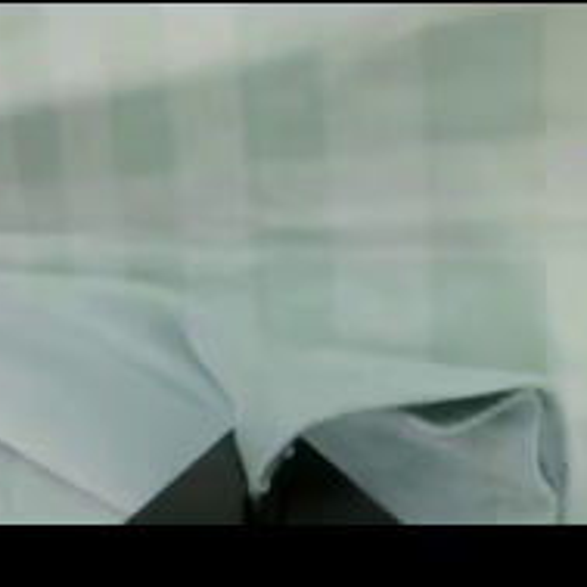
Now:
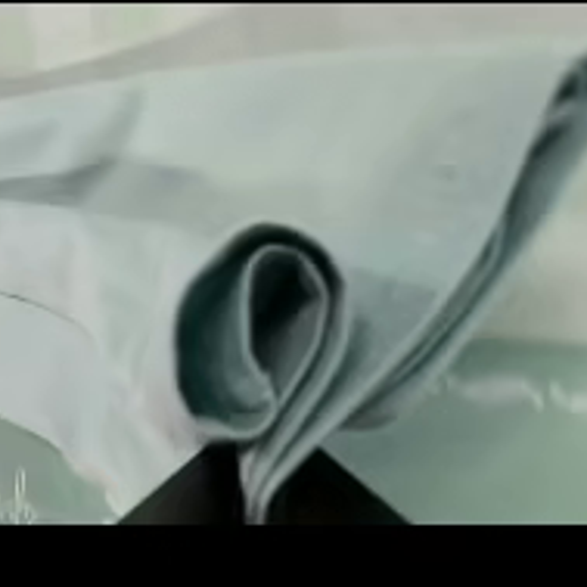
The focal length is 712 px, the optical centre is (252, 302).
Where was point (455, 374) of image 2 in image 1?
out of view
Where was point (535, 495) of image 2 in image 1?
out of view
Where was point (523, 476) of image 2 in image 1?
out of view
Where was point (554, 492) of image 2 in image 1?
out of view
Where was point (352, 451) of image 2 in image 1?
out of view
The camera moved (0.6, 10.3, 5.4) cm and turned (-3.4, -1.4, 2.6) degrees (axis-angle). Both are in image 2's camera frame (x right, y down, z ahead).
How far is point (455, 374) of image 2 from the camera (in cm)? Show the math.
Same point in image 1: out of view, so can't triangulate
Estimated depth ≈ 23.9 cm
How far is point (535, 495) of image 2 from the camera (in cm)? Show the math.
Same point in image 1: out of view, so can't triangulate
Estimated depth ≈ 24.2 cm
